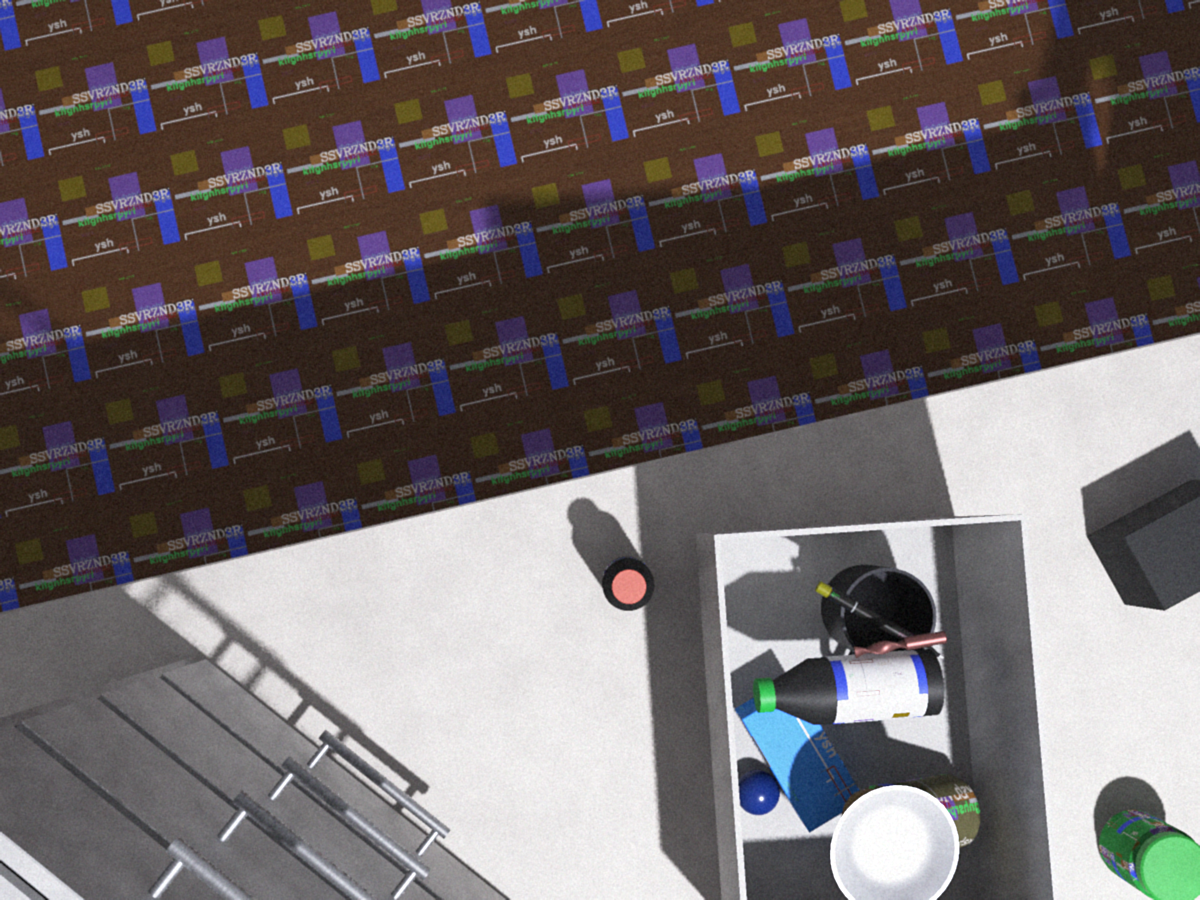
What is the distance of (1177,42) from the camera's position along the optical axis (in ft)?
6.765

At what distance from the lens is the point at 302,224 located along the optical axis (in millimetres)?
2048

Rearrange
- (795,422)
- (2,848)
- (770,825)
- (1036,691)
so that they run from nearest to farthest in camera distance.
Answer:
1. (2,848)
2. (1036,691)
3. (770,825)
4. (795,422)

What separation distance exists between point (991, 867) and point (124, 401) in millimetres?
1447

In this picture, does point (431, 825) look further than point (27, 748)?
Yes

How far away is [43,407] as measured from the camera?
203.2cm

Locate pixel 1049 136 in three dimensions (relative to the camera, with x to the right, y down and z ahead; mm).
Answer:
(708, -494, 2054)

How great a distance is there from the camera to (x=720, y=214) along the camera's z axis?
2.047 m

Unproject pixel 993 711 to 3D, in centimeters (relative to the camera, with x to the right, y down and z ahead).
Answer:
(36.2, 24.1, 119.9)

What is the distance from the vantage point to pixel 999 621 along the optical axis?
1162mm

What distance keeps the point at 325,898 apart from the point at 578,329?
47.35 inches

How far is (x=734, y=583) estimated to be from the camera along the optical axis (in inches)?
51.02

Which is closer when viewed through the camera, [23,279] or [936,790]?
[936,790]

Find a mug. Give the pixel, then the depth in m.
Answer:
[882, 598], 1.291 m

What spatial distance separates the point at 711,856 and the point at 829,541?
332 mm

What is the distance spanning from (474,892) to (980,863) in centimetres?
49.4

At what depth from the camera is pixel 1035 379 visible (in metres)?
1.310

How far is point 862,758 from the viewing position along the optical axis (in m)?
1.286
